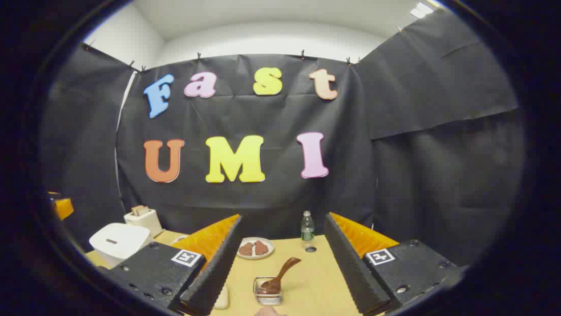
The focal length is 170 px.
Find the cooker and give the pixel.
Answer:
(118,241)

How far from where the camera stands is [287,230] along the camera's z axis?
896 millimetres

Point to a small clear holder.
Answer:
(268,292)

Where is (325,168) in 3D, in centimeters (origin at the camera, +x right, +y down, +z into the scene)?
(26.2, 6.8, 92.5)

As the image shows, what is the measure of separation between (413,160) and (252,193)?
0.93 m

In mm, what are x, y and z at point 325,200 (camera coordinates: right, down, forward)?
(274, 298, 939)

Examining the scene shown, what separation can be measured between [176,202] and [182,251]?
3.168ft

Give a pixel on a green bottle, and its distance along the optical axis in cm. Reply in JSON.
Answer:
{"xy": [307, 229], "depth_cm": 64.7}

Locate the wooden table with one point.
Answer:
[311, 277]

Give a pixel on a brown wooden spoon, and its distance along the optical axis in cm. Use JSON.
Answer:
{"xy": [280, 274], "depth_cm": 33.0}

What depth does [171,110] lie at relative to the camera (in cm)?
84.3

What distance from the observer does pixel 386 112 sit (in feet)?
2.66

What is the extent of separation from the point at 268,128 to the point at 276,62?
1.912 feet

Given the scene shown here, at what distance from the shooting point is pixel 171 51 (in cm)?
92.0

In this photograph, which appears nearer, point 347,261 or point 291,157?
point 347,261

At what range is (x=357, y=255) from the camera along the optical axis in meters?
0.07

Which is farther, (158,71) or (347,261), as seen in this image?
(158,71)

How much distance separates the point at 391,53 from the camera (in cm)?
61.8

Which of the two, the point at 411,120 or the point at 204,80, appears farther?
the point at 204,80

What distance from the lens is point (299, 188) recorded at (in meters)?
0.92

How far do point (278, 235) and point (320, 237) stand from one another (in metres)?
0.26

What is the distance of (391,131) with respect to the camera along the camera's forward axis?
78.4 centimetres
